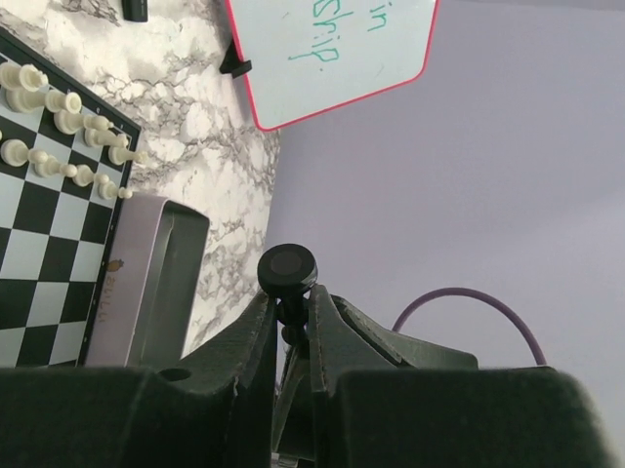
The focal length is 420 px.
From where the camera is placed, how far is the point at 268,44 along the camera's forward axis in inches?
21.57

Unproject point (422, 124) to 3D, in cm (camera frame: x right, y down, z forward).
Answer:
(22.7, -22.6, 87.2)

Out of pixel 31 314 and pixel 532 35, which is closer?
pixel 31 314

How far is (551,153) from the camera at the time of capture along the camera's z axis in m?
0.831

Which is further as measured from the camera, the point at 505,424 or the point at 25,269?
the point at 25,269

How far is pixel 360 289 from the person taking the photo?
89.9 cm

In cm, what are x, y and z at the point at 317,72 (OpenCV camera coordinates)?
(0.8, -23.6, 61.9)

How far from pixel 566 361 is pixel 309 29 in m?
0.778

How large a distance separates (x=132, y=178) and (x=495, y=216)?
2.306 ft

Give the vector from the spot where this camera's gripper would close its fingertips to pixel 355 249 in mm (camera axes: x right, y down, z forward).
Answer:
(99, 12, 753)

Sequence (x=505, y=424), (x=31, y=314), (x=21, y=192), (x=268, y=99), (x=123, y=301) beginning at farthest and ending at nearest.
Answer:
(x=268, y=99) > (x=123, y=301) > (x=31, y=314) > (x=21, y=192) > (x=505, y=424)

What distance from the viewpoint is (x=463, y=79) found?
2.814 ft

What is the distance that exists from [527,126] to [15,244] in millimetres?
871

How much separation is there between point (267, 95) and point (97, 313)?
388mm

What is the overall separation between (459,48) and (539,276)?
48.8 cm

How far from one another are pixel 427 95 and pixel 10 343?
81.9cm

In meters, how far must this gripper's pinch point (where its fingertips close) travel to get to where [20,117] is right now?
0.220

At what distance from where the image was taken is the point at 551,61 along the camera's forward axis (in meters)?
0.831

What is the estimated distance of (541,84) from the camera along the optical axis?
2.734ft

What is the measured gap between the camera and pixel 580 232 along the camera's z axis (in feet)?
2.695

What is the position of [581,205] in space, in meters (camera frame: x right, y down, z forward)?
(0.529, -0.057, 0.822)

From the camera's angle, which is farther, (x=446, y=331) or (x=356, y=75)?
(x=446, y=331)

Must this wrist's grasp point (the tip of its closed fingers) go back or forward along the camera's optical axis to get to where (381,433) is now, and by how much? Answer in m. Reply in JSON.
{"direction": "back", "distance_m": 0.118}

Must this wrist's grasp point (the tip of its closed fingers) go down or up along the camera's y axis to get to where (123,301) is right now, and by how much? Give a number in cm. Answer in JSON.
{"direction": "down", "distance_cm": 3.8}

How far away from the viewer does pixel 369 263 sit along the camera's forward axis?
89.7 cm

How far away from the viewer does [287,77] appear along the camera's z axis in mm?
604

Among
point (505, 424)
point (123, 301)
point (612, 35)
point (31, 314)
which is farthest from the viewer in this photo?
point (612, 35)
